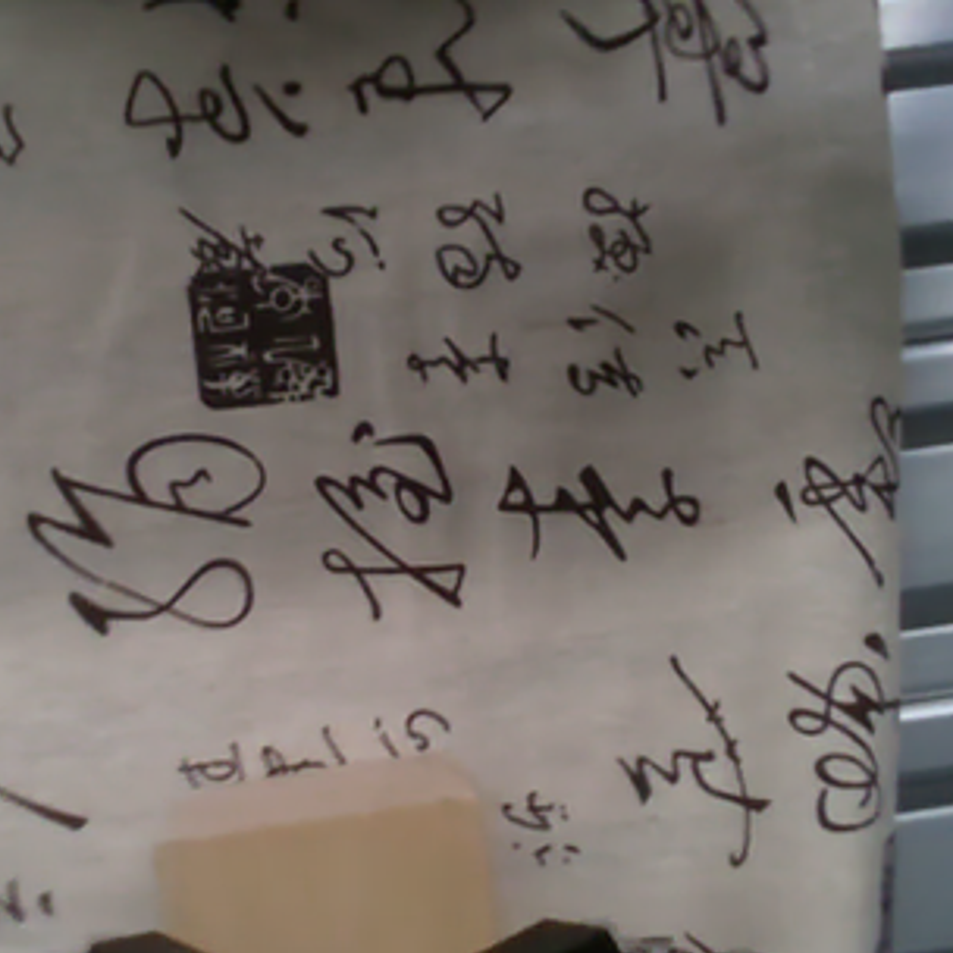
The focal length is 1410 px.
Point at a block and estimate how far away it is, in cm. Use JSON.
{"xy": [321, 863], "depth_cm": 24.9}
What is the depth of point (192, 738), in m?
0.31
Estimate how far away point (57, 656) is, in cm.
30.4
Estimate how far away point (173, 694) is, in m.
0.30
